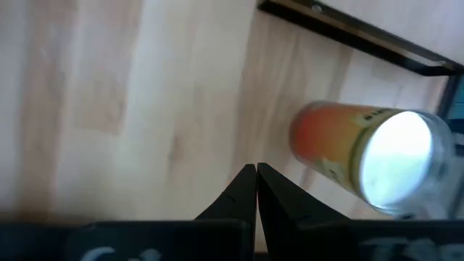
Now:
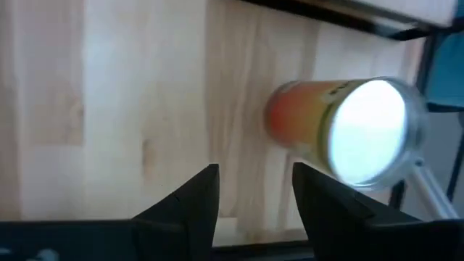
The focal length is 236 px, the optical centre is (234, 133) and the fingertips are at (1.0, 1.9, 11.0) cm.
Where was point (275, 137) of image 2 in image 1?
[298, 152]
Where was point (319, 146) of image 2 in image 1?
[350, 167]
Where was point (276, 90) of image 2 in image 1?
[305, 107]
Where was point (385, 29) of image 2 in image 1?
[413, 63]
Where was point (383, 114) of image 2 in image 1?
[411, 143]
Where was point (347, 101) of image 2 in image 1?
[381, 128]
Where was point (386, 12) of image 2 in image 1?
[416, 48]
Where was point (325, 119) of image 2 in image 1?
[358, 142]
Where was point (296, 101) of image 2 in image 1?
[328, 120]
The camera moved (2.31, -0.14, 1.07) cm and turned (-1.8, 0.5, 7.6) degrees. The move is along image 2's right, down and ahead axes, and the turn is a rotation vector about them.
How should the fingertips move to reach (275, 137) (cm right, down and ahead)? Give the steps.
Same point in image 1: (298, 152)
Lens distortion: small
Without the rotation = (298, 152) rotated by (1.8, -0.5, -7.6) degrees = (297, 136)
Disparity in x = 297 - 275 = 22 px
Pixels from centre = 297 - 234 = 63 px
Depth = (focal length * move right - pixels from centre * move ahead) / disparity = (236 * 2.31 - 63 * 1.07) / 22 = (545.16 - 67.41) / 22 = 477.75 / 22 = 21.7 cm
Right of the camera = (x - centre x) * depth / focal length = (275 - 234) * 21.7 / 236 = 3.8 cm
Down from the camera = (y - centre y) * depth / focal length = (137 - 133) * 21.7 / 236 = 0.4 cm
Offset = (right, down, depth) - fingertips = (3.8, 0.4, 21.7) - (1.0, 1.9, 11.0) = (2.8, -1.5, 10.7) cm
Between the fingers? no
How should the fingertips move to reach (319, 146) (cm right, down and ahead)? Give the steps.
Same point in image 1: (350, 167)
Lens distortion: small
Without the rotation = (350, 167) rotated by (1.8, -0.5, -7.6) degrees = (350, 144)
Disparity in x = 350 - 319 = 31 px
Pixels from centre = 350 - 234 = 116 px
Depth = (focal length * move right - pixels from centre * move ahead) / disparity = (236 * 2.31 - 116 * 1.07) / 31 = (545.16 - 124.12) / 31 = 421.04 / 31 = 13.6 cm
Right of the camera = (x - centre x) * depth / focal length = (319 - 234) * 13.6 / 236 = 4.9 cm
Down from the camera = (y - centre y) * depth / focal length = (146 - 133) * 13.6 / 236 = 0.7 cm
Offset = (right, down, depth) - fingertips = (4.9, 0.7, 13.6) - (1.0, 1.9, 11.0) = (3.9, -1.2, 2.6) cm
Between the fingers? no
